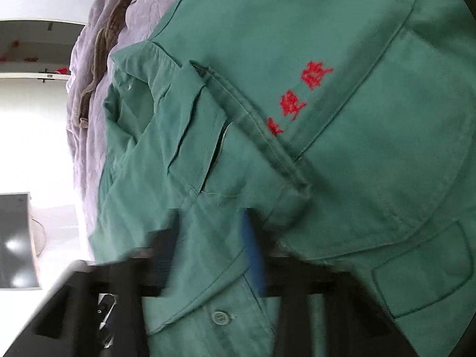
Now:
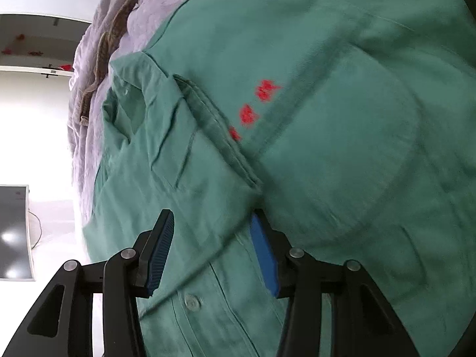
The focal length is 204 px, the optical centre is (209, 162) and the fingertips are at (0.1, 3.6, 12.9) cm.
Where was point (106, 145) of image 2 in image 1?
[109, 146]
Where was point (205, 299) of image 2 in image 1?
[236, 313]
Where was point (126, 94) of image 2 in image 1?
[130, 89]
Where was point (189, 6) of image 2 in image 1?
out of view
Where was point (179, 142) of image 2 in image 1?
[203, 138]
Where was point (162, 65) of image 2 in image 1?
[173, 53]
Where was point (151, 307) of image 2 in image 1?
[171, 321]
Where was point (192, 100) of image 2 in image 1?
[214, 90]
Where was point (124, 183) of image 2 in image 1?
[132, 187]
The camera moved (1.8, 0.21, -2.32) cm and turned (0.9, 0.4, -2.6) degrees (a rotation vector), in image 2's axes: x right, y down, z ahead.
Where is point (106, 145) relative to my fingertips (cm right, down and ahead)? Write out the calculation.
In image 1: (109, 146)
Lens distortion: too large to triangulate
Estimated depth ≈ 27.8 cm
Right of the camera ≈ -15.6 cm
Down from the camera ≈ -2.7 cm
Offset = (right, down, depth) − fingertips = (-15.6, -2.7, 27.8) − (0.1, 3.6, 12.9) = (-15.7, -6.3, 14.9) cm
Between the fingers? no
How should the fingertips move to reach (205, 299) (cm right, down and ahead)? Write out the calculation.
In image 1: (236, 313)
Lens distortion: too large to triangulate
Estimated depth ≈ 14.2 cm
Right of the camera ≈ -0.4 cm
Down from the camera ≈ 11.4 cm
Offset = (right, down, depth) − fingertips = (-0.4, 11.4, 14.2) − (0.1, 3.6, 12.9) = (-0.5, 7.8, 1.3) cm
Between the fingers? no
